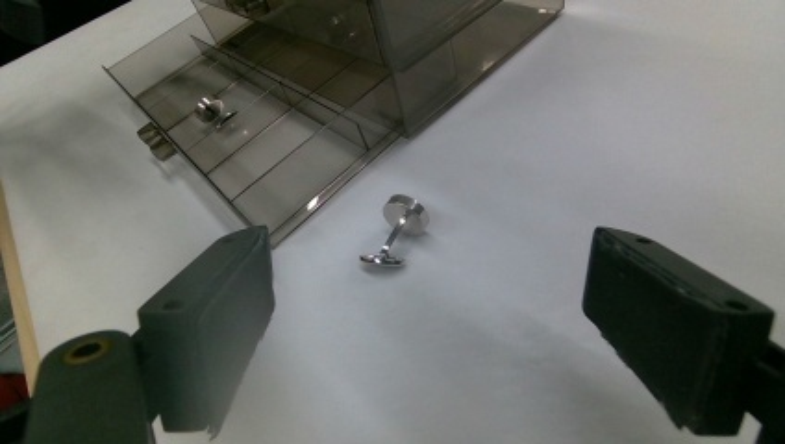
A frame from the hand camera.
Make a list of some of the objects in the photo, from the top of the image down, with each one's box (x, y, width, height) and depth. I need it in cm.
- transparent plastic drawer box: [106, 0, 457, 244], 24.9 cm
- silver metal cufflink: [194, 96, 43, 34], 24.7 cm
- silver metal cufflink: [359, 194, 71, 72], 15.3 cm

